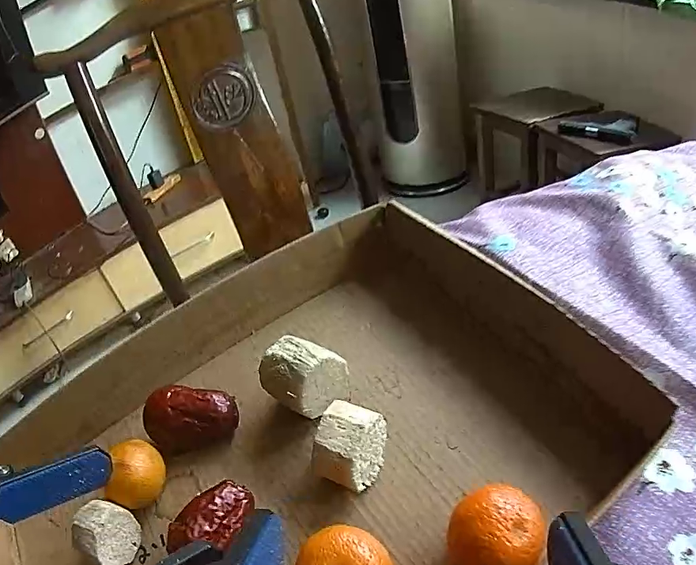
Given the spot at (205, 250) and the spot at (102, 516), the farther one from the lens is the spot at (205, 250).
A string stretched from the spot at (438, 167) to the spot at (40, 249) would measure 5.5 feet.
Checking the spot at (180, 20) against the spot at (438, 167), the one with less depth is the spot at (180, 20).
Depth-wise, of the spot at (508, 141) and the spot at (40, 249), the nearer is the spot at (508, 141).
